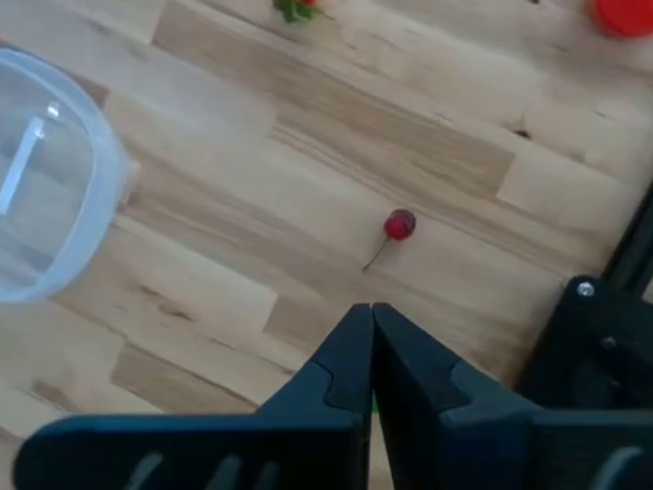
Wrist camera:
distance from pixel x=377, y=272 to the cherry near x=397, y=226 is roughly 4.1 cm
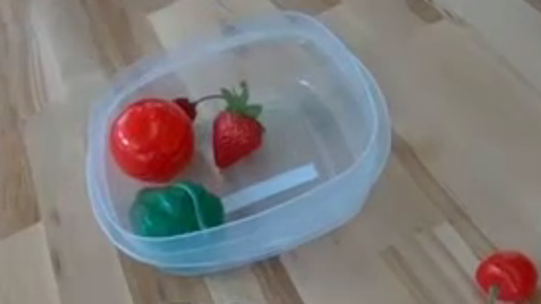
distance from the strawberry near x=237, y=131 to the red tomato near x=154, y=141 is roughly 5.1 cm
